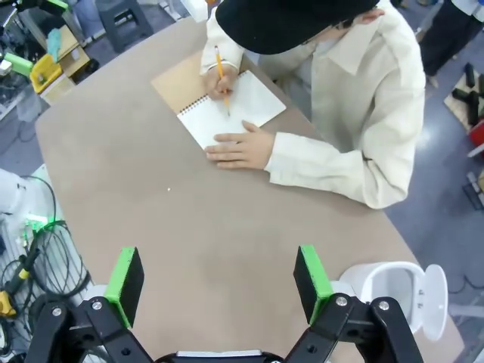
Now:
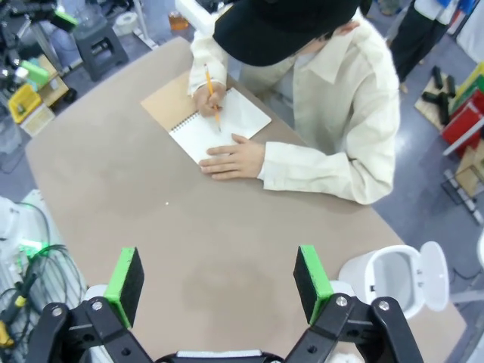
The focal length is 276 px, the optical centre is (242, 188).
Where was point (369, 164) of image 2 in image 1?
[385, 167]
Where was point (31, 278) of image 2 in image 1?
[34, 253]
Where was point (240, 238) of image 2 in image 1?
[240, 232]
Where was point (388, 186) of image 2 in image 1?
[403, 192]
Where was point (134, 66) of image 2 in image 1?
[149, 42]
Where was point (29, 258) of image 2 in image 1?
[35, 232]
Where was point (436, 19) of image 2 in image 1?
[473, 15]
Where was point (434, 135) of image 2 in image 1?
[461, 135]
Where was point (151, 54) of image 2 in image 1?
[167, 30]
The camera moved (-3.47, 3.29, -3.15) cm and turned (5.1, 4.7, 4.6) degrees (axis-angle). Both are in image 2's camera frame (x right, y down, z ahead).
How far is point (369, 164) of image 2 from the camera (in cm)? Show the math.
Match in image 1: (385, 167)
Lens distortion: too large to triangulate
Depth by eye ≈ 53.3 cm
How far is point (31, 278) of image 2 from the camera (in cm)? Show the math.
Match in image 1: (34, 253)
Lens distortion: too large to triangulate
Depth by eye ≈ 56.6 cm
